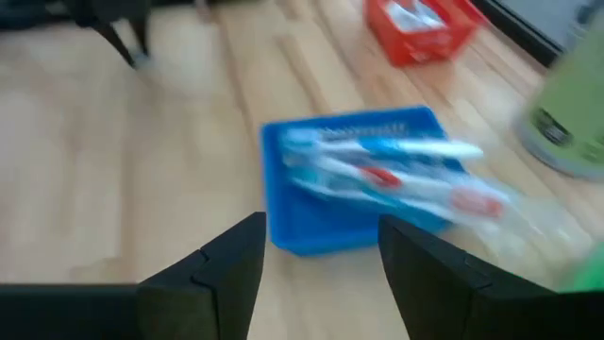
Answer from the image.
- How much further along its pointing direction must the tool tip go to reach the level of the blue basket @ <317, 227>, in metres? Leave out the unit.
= 0.139
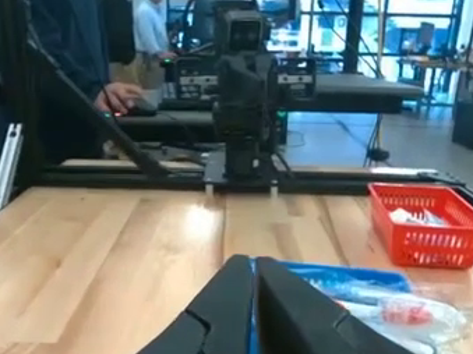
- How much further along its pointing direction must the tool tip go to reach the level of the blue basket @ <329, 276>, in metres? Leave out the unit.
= 0.238
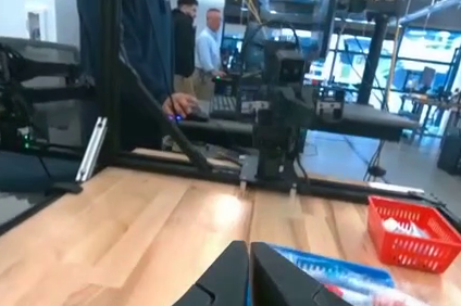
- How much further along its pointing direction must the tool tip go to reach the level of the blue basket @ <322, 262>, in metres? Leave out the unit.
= 0.238
